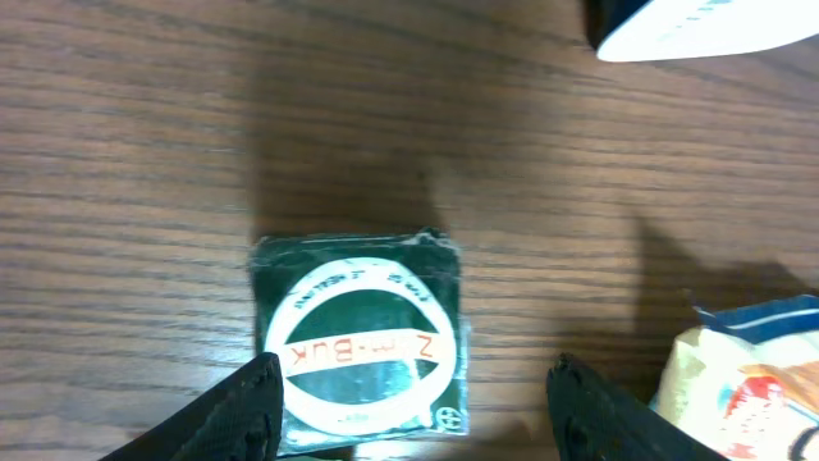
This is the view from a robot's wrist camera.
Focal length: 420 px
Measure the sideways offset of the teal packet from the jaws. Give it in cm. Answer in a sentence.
In the left-right direction, the teal packet is displaced from the claw by 1.4 centimeters to the left.

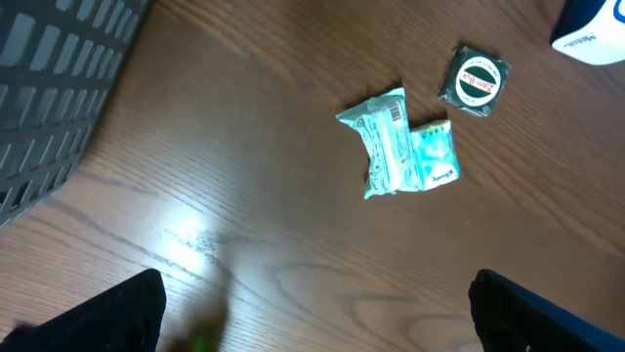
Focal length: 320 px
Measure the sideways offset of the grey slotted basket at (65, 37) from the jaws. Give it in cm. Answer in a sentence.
In the left-right direction, the grey slotted basket is displaced from the claw by 15.8 centimeters to the left.

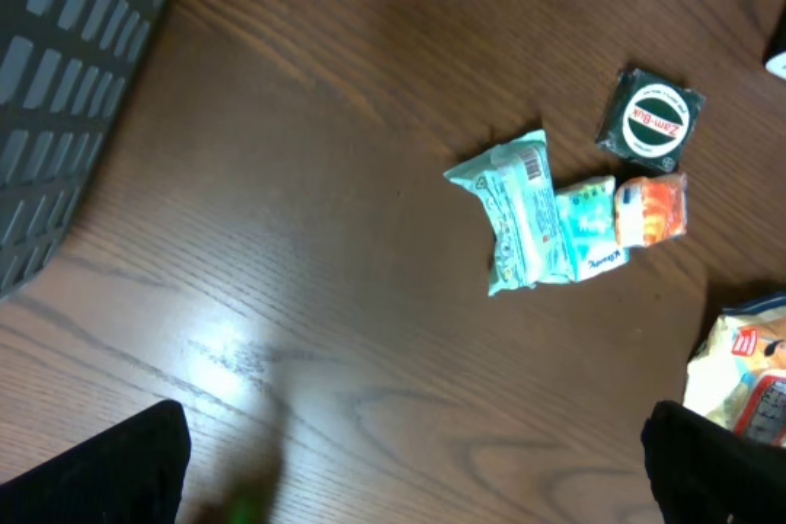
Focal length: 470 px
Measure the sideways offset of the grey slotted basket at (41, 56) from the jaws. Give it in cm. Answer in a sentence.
In the left-right direction, the grey slotted basket is displaced from the claw by 15.8 centimeters to the left.

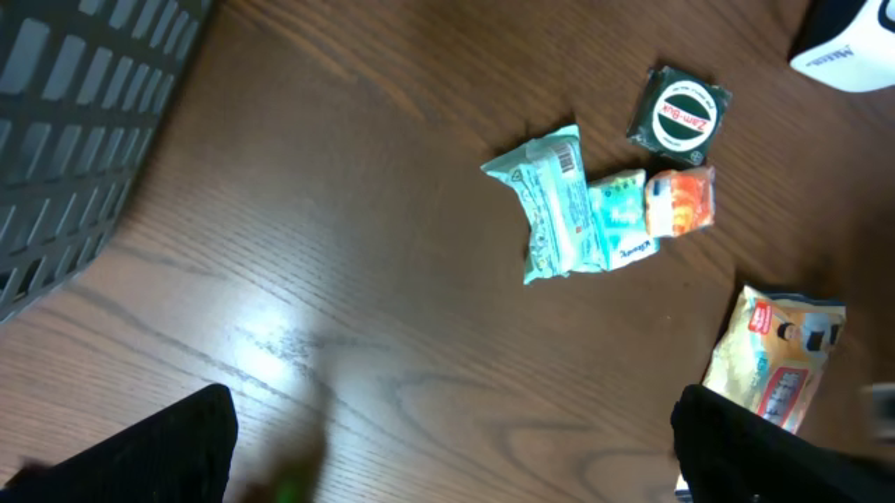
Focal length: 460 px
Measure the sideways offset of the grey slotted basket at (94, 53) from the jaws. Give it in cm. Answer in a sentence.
In the left-right direction, the grey slotted basket is displaced from the claw by 15.8 centimeters to the left.

